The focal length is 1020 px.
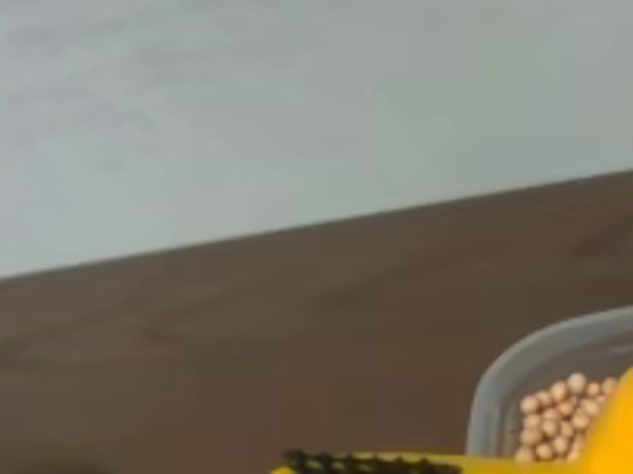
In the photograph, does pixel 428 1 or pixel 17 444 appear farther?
pixel 428 1

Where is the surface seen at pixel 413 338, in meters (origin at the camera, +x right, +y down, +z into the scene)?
(0.047, 0.048, 0.487)

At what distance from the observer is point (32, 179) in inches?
26.17

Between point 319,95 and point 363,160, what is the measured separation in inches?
1.78

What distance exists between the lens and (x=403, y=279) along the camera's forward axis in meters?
0.548

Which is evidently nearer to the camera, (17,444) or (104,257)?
(17,444)

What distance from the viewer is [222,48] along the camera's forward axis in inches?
23.84

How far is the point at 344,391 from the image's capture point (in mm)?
465

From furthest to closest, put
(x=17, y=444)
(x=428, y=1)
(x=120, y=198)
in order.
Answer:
1. (x=120, y=198)
2. (x=428, y=1)
3. (x=17, y=444)

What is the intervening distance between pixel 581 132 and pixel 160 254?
0.895 feet

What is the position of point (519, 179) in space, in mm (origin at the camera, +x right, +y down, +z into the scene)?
(122, -35, 605)

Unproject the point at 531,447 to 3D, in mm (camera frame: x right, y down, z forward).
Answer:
(63, 62, 290)

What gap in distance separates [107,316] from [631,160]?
1.033ft

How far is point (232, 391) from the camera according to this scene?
49.6cm

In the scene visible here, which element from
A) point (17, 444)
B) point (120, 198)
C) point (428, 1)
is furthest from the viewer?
point (120, 198)

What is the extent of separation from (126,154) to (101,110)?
2.8 cm

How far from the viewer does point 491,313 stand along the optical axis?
486 mm

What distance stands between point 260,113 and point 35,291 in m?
0.182

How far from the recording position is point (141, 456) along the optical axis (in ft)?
1.538

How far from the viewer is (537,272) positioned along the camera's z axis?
0.511 metres

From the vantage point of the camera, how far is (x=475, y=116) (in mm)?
593

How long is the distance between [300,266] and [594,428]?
0.337 metres

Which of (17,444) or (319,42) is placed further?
(319,42)
